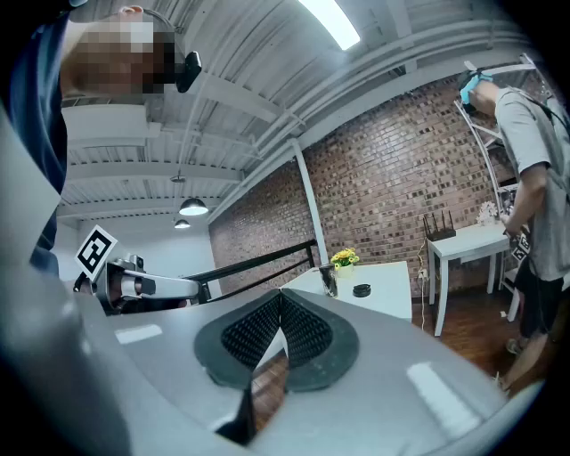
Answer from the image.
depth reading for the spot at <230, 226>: 12.9 ft
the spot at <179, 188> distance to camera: 9.9 ft
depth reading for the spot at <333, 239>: 5.7 ft
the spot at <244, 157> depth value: 8.7 ft
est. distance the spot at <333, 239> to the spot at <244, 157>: 7.9 ft
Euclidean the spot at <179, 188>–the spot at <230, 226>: 6.0 ft
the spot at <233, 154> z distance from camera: 8.1 ft
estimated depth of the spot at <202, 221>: 17.6 ft
